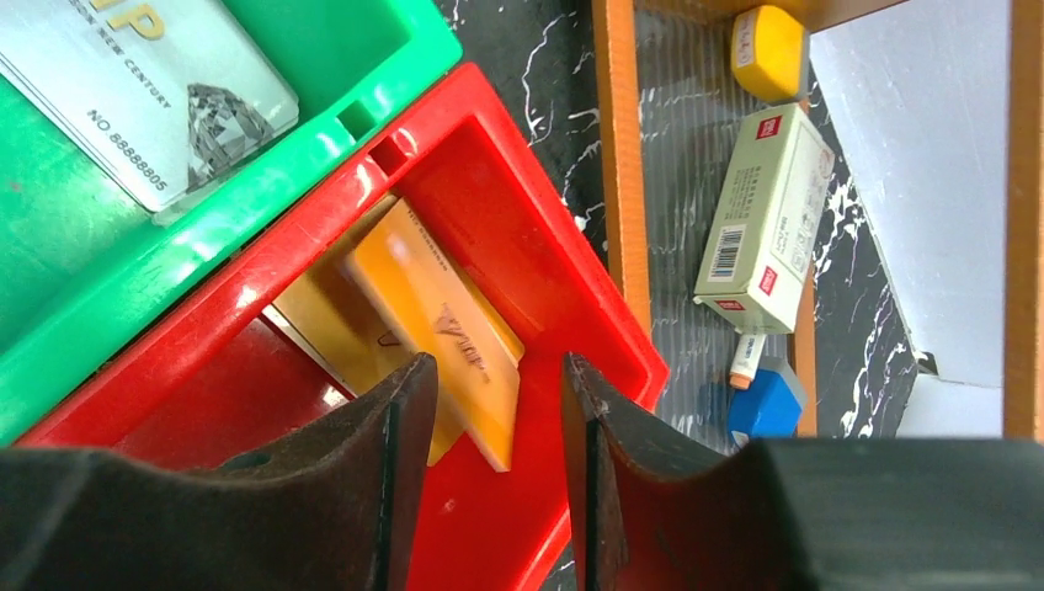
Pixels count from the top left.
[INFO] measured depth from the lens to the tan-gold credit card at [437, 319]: 17.9 cm
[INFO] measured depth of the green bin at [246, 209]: 10.3 cm
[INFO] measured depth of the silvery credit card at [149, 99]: 14.9 cm
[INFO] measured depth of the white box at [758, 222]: 26.6 cm
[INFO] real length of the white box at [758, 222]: 12.4 cm
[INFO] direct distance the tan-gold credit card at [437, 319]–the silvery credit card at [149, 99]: 10.4 cm
